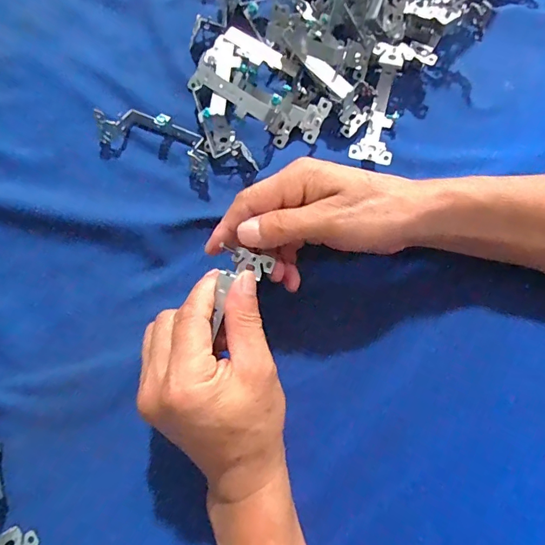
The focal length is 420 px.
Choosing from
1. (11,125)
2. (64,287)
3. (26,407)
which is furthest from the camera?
(11,125)

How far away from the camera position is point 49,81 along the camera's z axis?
1.269ft

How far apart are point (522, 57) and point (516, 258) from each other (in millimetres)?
211

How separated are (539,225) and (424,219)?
82mm

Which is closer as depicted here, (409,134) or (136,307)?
(136,307)

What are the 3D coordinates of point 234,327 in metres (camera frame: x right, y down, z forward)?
(-0.023, 0.033, 0.251)

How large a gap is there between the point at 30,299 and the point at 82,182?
106mm

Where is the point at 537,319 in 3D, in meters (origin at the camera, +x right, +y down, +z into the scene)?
(0.202, 0.036, 0.320)

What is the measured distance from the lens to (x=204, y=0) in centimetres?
40.6

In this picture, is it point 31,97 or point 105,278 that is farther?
point 31,97

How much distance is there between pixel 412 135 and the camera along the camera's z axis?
36.9 centimetres

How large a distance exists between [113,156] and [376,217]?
0.238 meters

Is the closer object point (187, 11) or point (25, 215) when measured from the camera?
point (25, 215)

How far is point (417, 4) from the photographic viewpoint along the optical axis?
0.341 meters

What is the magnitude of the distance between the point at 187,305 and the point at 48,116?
0.844 ft

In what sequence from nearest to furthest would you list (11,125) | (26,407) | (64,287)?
1. (26,407)
2. (64,287)
3. (11,125)

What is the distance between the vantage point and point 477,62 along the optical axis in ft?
1.259

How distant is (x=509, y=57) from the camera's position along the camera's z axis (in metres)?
0.387

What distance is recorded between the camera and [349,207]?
264 millimetres

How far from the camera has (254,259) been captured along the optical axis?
290mm

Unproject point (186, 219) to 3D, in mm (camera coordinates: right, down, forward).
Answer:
(-70, -43, 339)

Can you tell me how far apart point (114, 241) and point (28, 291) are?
0.257ft

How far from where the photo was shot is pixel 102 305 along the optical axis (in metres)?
0.335
